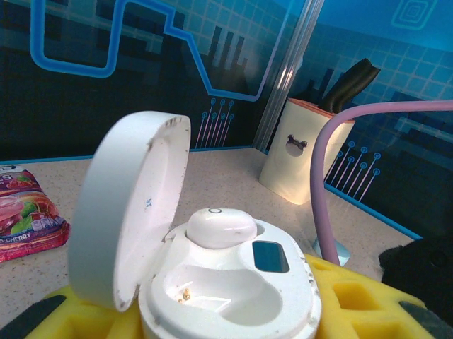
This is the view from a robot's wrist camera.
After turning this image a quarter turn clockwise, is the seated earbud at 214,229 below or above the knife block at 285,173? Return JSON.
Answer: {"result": "above"}
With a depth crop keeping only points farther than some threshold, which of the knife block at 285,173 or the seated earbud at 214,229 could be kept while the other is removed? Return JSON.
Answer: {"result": "the knife block"}
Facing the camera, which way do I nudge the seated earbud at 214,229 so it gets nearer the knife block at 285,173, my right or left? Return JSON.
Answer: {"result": "left"}
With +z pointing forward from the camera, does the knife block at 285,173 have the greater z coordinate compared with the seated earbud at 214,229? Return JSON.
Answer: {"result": "yes"}
